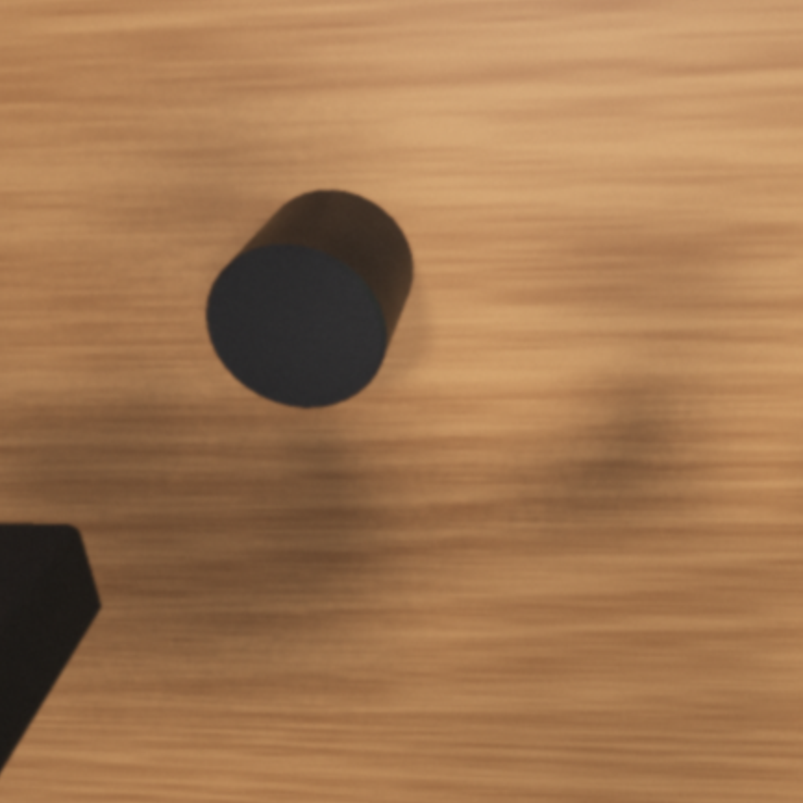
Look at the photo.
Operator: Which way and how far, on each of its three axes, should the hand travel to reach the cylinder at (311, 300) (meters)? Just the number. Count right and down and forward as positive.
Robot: [-0.036, -0.011, 0.058]
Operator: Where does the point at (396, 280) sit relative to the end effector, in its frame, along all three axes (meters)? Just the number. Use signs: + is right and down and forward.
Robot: [-0.023, -0.008, 0.074]
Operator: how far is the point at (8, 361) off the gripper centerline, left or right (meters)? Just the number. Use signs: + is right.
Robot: -0.121
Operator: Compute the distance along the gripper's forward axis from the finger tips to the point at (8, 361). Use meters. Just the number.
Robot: 0.097
